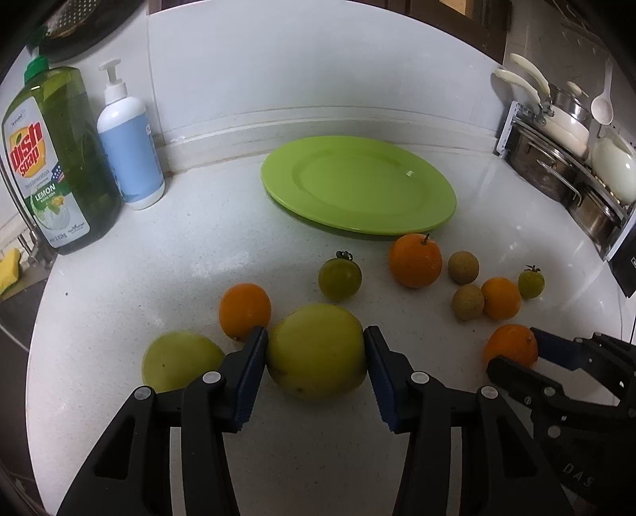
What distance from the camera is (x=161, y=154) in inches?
10.26

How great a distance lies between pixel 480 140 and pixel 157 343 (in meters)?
0.667

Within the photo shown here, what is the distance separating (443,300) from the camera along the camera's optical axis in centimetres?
17.0

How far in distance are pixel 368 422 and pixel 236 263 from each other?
0.147 metres

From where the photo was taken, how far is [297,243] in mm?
203

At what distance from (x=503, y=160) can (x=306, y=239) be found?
1.979ft

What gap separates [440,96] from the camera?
1.093 feet

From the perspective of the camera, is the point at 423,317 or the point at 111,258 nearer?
the point at 423,317

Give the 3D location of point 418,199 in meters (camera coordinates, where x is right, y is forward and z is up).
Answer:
(0.114, 0.245, 0.077)

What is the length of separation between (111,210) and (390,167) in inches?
14.21

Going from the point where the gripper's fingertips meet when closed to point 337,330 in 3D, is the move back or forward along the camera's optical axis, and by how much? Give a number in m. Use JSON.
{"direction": "back", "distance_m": 0.026}

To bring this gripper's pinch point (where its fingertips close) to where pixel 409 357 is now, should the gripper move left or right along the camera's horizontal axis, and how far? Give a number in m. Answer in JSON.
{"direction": "right", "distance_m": 0.061}

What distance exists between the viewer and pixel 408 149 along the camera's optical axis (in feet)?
1.207

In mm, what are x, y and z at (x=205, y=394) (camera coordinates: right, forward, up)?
(-35, 65, -40)

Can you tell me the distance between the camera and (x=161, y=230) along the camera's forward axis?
0.690 ft

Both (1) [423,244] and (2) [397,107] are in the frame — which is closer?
(1) [423,244]

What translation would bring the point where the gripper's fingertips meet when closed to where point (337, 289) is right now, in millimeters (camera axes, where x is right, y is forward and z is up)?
(14, 23, 22)

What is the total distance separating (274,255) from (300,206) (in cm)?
4.8

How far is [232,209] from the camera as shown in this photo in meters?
0.231

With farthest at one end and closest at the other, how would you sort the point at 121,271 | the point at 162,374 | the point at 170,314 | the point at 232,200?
the point at 232,200
the point at 121,271
the point at 170,314
the point at 162,374

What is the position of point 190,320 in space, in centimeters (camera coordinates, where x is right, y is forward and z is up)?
(-8.6, 15.1, -3.5)

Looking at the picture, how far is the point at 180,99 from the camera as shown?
225mm

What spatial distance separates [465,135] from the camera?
15.83 inches

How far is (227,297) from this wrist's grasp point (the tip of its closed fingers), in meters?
0.054

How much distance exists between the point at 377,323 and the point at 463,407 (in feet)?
0.318

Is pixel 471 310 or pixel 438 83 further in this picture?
pixel 438 83

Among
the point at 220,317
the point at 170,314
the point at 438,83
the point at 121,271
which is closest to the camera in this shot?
the point at 220,317
